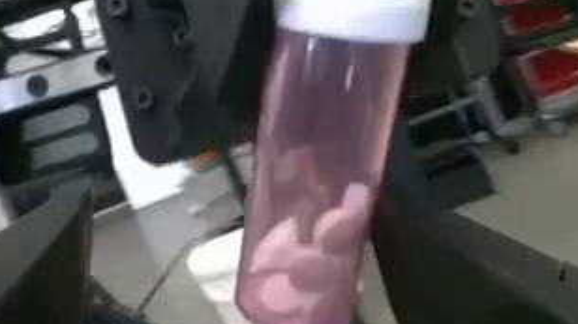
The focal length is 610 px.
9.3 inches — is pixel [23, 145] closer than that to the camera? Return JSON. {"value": true}
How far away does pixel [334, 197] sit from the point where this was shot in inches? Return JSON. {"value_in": 4.1}
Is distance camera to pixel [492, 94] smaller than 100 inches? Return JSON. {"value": false}
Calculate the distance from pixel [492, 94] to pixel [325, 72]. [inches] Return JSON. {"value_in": 172.5}
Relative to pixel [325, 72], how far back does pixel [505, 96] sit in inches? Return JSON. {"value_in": 163.8}
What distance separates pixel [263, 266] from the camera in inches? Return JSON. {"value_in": 4.2}
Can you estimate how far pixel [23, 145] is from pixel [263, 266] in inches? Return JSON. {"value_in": 4.0}
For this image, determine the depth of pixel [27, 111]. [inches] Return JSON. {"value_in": 6.6}
